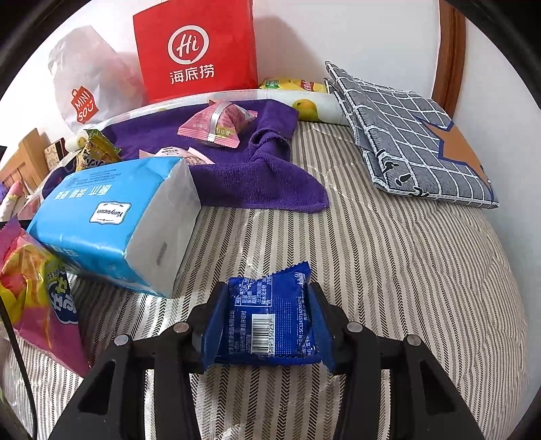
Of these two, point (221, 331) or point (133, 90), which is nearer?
point (221, 331)

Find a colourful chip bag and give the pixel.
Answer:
(34, 288)

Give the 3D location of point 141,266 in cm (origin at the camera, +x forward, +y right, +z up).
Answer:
(9.0, -6.3, -1.6)

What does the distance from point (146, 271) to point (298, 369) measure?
0.311 ft

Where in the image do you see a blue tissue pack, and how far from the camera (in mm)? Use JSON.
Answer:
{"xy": [115, 220], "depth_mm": 86}

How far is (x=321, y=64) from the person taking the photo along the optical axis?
341 millimetres

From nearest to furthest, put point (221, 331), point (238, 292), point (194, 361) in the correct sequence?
point (194, 361) < point (221, 331) < point (238, 292)

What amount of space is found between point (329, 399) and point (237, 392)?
0.049m

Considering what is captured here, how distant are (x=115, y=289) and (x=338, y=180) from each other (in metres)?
0.224

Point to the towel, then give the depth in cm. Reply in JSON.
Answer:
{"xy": [257, 173], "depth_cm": 15.1}

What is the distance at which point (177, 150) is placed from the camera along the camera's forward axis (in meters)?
0.195

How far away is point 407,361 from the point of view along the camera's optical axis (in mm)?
52

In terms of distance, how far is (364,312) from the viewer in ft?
0.376

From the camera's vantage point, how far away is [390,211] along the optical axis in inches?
6.78

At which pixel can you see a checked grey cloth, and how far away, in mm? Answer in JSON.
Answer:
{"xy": [413, 135], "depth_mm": 219}

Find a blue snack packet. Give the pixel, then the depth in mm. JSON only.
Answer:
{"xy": [271, 322], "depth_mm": 102}

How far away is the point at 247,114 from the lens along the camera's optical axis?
0.238m

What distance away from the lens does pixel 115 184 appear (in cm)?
10.4

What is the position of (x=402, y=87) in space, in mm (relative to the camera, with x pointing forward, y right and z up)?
(339, 342, 372)

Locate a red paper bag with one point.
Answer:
(196, 47)

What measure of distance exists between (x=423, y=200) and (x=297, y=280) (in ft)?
0.608

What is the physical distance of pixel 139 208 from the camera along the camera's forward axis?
92 millimetres

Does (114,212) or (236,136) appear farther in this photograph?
(236,136)
